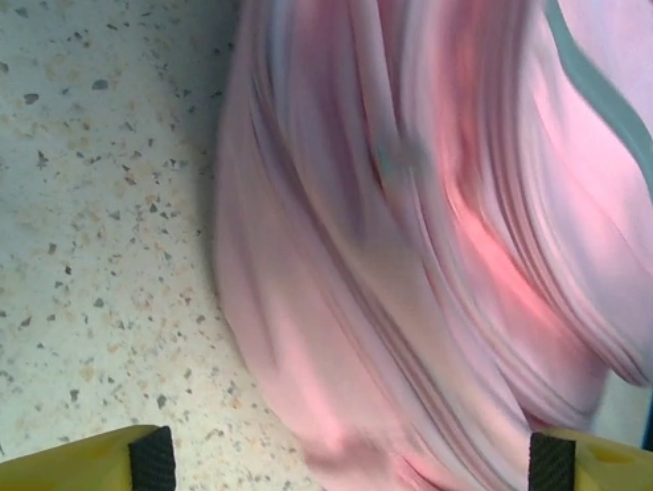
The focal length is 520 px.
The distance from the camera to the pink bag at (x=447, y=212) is 13.2 centimeters.
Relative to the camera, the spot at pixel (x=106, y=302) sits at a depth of 15.0 centimeters.
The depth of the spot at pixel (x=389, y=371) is 14.5 centimeters.
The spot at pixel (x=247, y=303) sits 16.3 centimeters from the camera.
